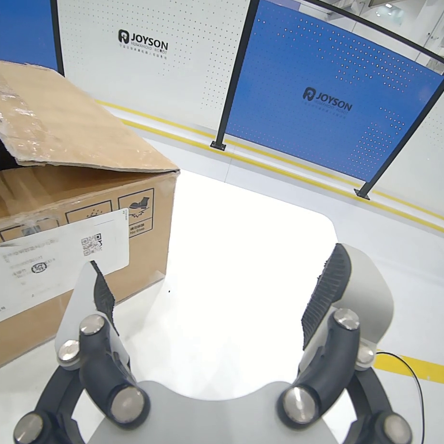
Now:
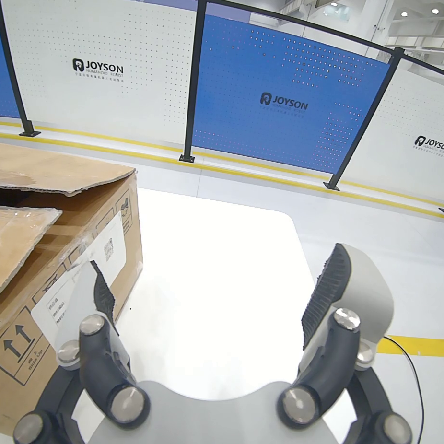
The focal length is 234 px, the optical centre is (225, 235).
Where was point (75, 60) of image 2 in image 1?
[121, 31]
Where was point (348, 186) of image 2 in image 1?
[379, 197]
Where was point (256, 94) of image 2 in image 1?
[299, 88]
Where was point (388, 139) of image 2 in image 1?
[428, 154]
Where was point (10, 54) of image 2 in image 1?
[58, 18]
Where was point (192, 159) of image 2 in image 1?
[223, 147]
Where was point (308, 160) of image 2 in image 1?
[341, 164]
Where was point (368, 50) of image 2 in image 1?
[419, 55]
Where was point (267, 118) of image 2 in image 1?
[306, 114]
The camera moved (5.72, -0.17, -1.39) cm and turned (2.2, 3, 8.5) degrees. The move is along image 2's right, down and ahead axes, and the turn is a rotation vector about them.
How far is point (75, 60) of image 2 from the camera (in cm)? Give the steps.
In image 1: (121, 31)
Lens distortion: too large to triangulate
Depth by eye ≈ 171.6 cm
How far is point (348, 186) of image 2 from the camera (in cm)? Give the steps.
In image 1: (379, 197)
Lens distortion: small
With the camera's turn undone = (379, 197) rotated by (-2.2, -3, -8.5) degrees = (355, 187)
Disparity in x = 355 − 348 = 7 px, too small to triangulate
Depth by eye ≈ 241.2 cm
